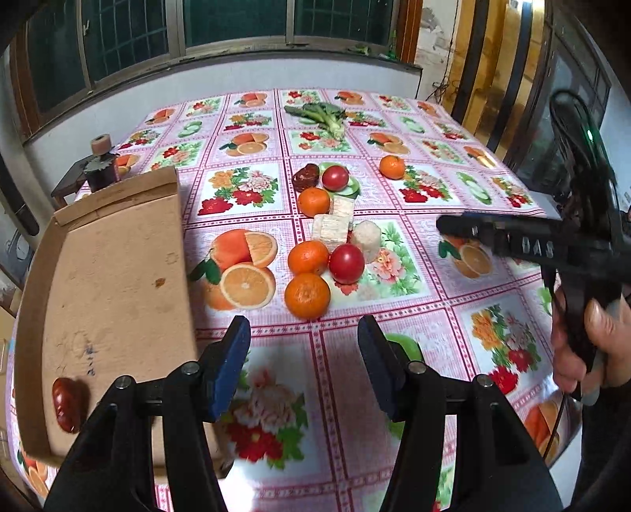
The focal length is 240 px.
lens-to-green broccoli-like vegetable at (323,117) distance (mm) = 394
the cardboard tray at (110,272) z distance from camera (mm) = 189
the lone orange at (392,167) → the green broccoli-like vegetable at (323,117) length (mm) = 192
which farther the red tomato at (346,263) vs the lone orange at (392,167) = lone orange
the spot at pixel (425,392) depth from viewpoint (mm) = 62
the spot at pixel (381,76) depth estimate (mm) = 1050
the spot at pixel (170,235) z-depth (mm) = 226
